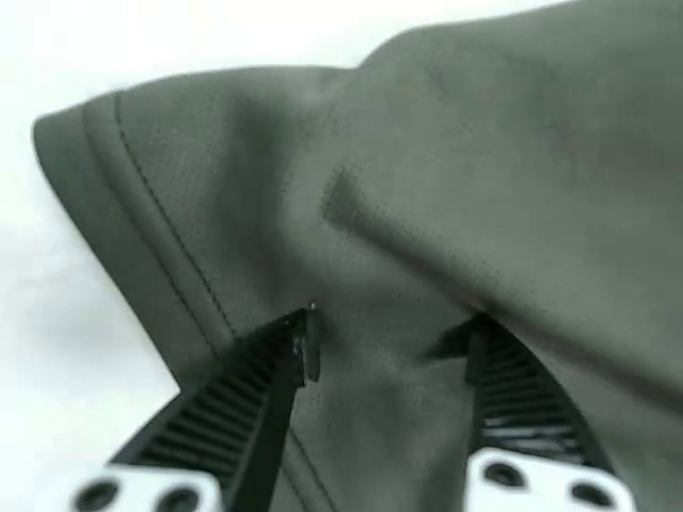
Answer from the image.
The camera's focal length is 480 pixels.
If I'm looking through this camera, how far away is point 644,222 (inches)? 4.8 inches
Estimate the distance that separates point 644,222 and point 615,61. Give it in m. 0.040 metres
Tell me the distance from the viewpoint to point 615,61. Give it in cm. 11.3 centimetres
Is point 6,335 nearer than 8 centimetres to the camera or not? No
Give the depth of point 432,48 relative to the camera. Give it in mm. 109 millimetres
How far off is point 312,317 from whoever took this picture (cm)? 12.0 centimetres
